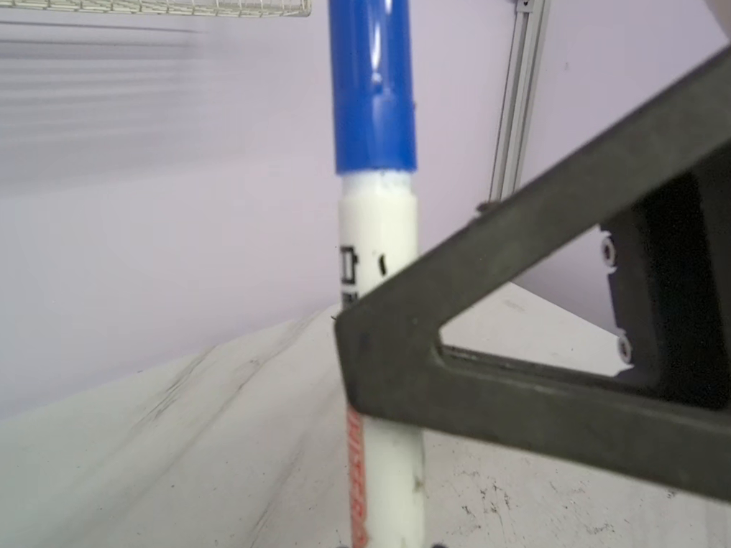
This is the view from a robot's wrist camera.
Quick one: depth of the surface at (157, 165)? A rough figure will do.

0.45 m

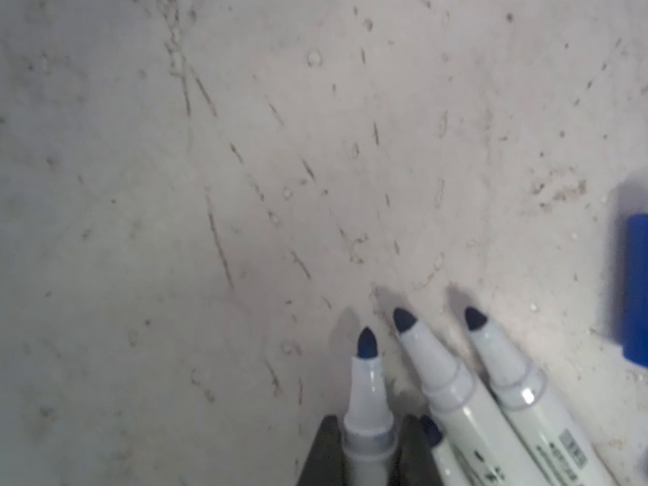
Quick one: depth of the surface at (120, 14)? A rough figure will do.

0.09 m

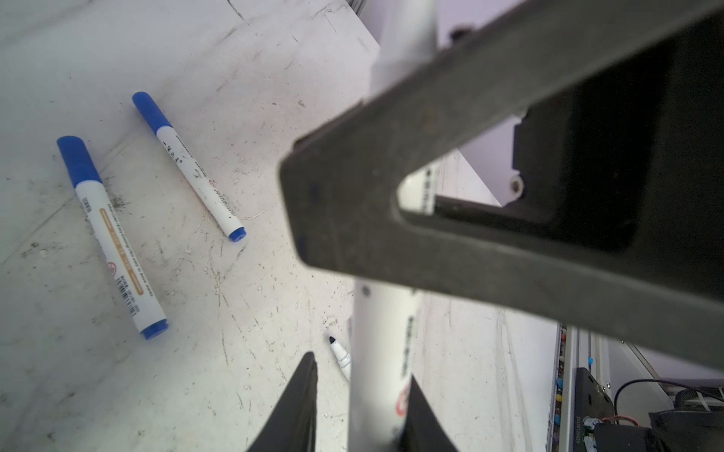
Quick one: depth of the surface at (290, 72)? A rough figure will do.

0.33 m

